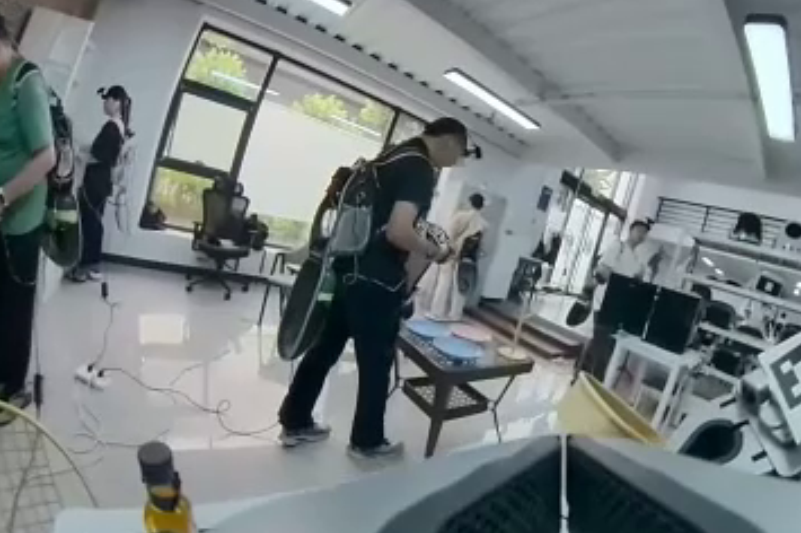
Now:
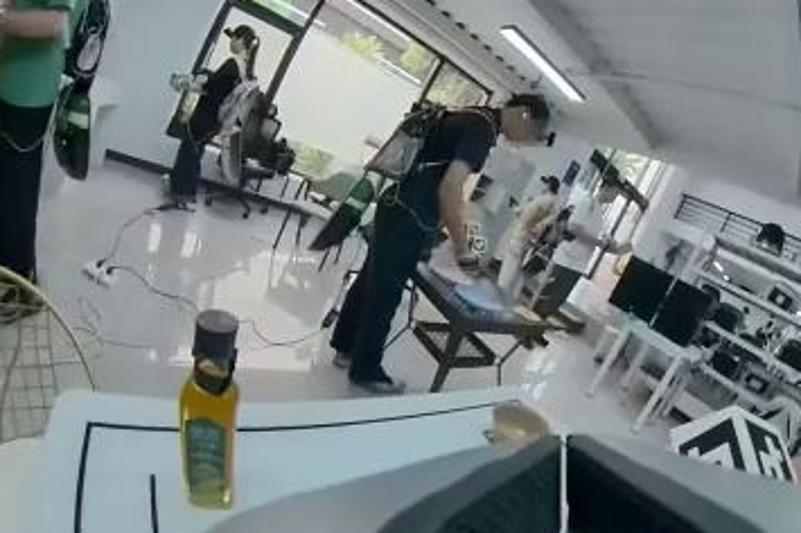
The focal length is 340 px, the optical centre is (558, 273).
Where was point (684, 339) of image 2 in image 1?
[679, 346]
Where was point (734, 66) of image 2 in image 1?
[676, 67]
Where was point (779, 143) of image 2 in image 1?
[736, 133]
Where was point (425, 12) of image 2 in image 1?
[371, 68]
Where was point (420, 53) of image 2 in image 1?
[377, 106]
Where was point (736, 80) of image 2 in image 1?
[681, 80]
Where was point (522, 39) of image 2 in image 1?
[467, 79]
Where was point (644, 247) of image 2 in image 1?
[625, 260]
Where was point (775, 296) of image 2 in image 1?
[763, 285]
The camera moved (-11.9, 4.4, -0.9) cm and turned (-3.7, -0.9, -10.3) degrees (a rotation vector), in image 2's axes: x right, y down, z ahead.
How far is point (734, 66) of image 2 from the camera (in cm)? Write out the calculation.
Same point in image 1: (676, 67)
Lens distortion: too large to triangulate
Estimated depth: about 222.0 cm
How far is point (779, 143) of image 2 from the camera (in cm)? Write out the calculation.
Same point in image 1: (736, 133)
Lens distortion: too large to triangulate
Estimated depth: about 285.7 cm
